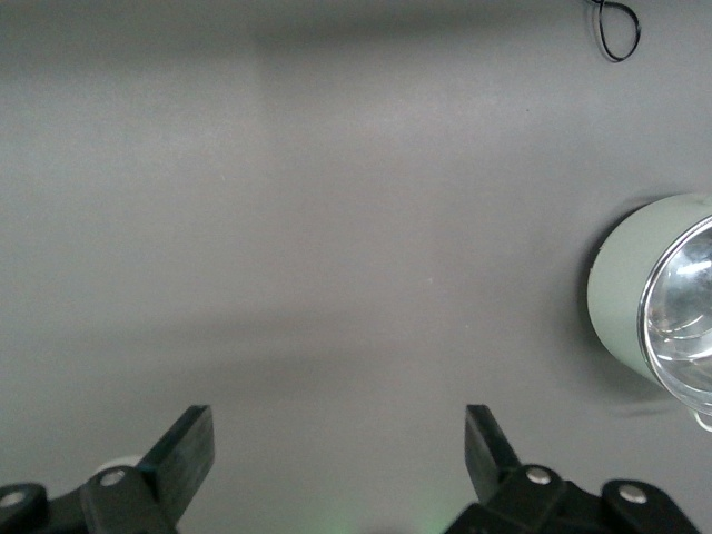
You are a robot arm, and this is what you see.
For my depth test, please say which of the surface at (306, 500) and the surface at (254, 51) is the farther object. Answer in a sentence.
It would be the surface at (306, 500).

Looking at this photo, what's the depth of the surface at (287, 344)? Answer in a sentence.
Its depth is about 614 millimetres.

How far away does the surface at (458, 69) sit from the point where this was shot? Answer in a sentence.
I'd estimate 542 millimetres.

